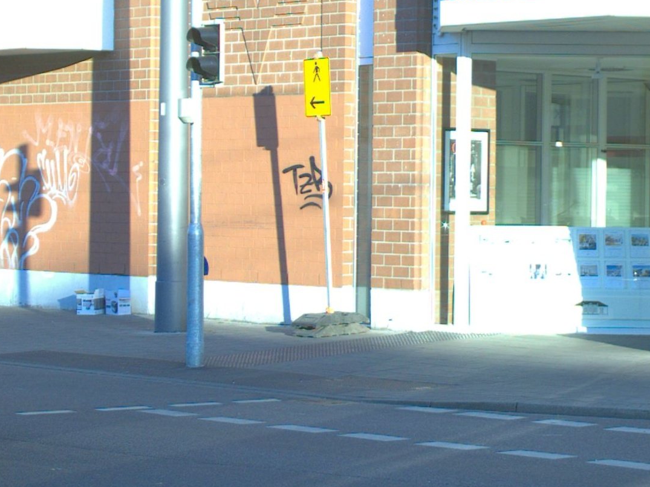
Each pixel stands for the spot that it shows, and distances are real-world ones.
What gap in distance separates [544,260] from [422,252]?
1311 mm

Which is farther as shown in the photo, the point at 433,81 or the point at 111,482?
the point at 433,81

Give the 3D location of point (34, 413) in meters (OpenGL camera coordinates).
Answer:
(-2.08, -1.21, -14.87)

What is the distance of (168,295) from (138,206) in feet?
3.93

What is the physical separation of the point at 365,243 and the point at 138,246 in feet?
12.6

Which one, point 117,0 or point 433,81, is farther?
point 117,0

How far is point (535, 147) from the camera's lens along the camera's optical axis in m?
28.3

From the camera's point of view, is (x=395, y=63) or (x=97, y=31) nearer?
(x=395, y=63)

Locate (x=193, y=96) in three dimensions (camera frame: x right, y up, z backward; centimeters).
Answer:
(-145, 161, -2289)

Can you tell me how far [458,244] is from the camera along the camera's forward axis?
73.6 ft

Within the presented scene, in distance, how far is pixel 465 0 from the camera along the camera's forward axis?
2113 centimetres

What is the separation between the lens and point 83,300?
1044 inches

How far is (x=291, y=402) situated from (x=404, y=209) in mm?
6536

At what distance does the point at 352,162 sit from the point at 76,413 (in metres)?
8.45

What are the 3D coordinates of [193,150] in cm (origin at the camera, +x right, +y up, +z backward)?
(-145, 102, -2290)

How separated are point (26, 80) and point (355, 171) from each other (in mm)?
6152

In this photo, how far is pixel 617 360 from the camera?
1885 cm

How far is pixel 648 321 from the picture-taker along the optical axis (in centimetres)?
2212

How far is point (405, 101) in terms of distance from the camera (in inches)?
884

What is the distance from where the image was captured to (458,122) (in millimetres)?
22360

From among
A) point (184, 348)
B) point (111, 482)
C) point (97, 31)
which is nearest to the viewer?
point (111, 482)

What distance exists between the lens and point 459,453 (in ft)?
41.9

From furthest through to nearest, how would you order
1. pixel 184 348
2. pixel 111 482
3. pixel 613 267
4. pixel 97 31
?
pixel 97 31 > pixel 613 267 > pixel 184 348 > pixel 111 482
